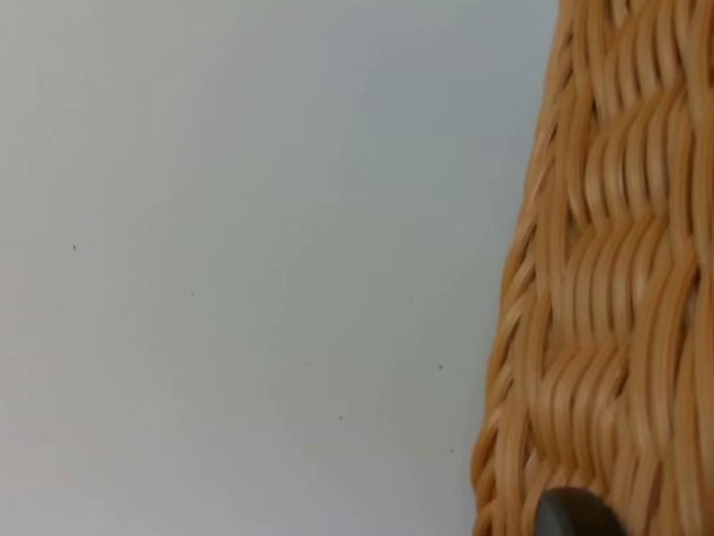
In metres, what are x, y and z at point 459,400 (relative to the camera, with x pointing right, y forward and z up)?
(0.036, 0.294, -0.046)

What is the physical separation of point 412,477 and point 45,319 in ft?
0.422

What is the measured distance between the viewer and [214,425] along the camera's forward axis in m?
0.246

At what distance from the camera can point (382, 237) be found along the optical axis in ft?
0.939

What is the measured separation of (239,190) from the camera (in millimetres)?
262

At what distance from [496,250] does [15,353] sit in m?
0.170

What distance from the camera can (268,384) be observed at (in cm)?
25.6

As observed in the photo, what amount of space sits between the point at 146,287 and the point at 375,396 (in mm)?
84

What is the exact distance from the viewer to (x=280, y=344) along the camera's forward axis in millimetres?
261

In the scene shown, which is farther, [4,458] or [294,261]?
[294,261]

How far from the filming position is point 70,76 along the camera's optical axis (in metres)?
0.240

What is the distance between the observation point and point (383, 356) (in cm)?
28.0

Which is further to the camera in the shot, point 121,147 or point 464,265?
point 464,265

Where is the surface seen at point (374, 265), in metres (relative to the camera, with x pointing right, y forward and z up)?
(0.006, 0.283, 0.001)

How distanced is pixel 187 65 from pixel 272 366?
0.096 metres

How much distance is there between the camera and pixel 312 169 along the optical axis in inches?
10.89

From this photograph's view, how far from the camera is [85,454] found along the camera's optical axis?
0.226 m

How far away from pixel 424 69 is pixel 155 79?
0.329ft

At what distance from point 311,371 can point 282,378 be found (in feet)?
0.034

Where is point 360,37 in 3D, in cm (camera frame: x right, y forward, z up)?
(0.1, 29.4, 7.9)
